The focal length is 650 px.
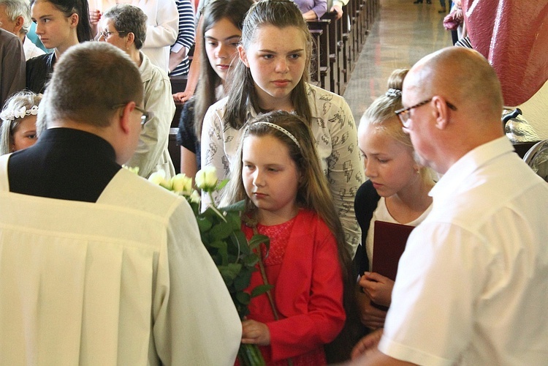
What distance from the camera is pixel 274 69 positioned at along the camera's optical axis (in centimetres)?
245

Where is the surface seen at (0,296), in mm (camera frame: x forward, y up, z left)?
(1586, -276, 665)

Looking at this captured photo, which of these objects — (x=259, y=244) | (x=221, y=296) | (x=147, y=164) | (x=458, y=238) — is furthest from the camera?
(x=147, y=164)

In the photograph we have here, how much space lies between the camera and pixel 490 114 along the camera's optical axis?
1.53 meters

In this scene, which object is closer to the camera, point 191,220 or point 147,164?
point 191,220

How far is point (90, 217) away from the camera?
152 cm

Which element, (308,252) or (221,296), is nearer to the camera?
(221,296)

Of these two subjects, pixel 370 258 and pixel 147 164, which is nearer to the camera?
pixel 370 258

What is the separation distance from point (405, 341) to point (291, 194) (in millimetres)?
946

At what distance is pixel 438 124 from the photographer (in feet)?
4.99

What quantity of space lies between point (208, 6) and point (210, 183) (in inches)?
52.6

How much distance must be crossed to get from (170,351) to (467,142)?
0.89 metres

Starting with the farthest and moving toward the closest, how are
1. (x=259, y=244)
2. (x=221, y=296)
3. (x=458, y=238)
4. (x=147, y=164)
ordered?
(x=147, y=164)
(x=259, y=244)
(x=221, y=296)
(x=458, y=238)

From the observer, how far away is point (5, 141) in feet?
9.20

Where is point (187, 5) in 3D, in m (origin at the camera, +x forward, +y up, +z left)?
(5.40, 1.47, 0.72)

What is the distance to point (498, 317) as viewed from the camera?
4.64 feet

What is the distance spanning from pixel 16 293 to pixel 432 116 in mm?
1082

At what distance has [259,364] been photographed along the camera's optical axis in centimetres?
200

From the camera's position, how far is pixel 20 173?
1539mm

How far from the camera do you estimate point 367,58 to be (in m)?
11.3

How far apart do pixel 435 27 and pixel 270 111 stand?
519 inches

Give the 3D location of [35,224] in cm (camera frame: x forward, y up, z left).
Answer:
(153, -10, 56)

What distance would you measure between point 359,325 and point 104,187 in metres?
1.16
